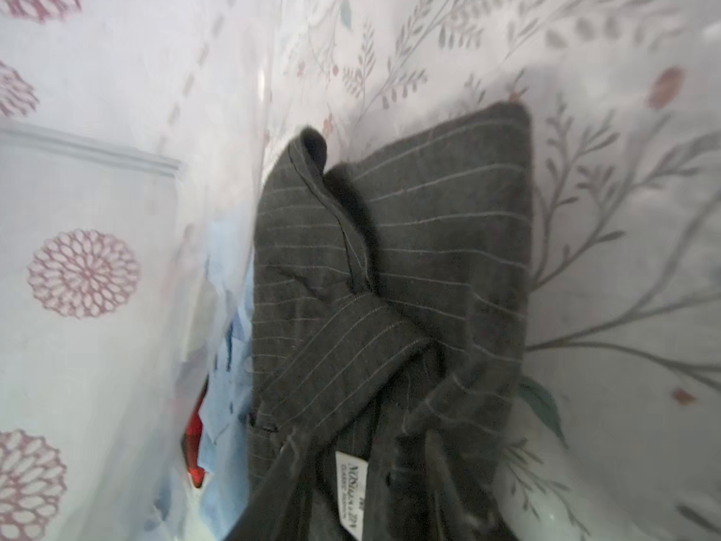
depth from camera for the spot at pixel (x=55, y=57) 0.49 meters
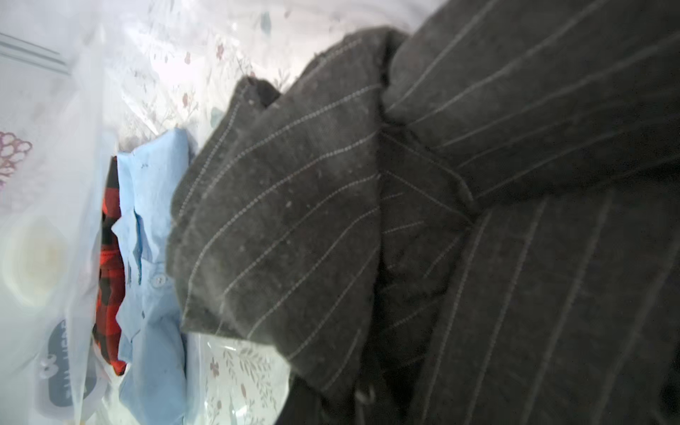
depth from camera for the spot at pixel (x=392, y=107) 0.07 meters
